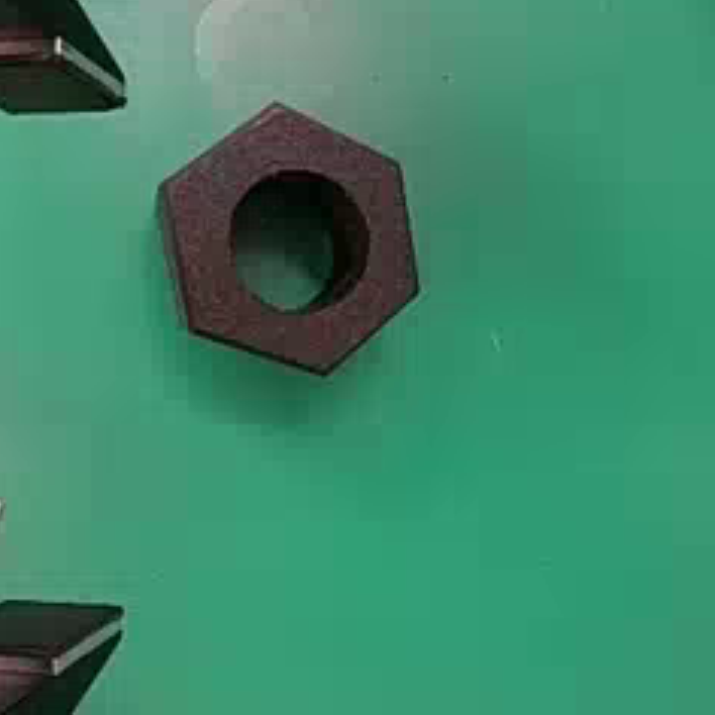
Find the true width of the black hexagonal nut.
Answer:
I'd put it at 10 cm.
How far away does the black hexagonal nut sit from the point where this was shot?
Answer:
I'd say 23 cm.
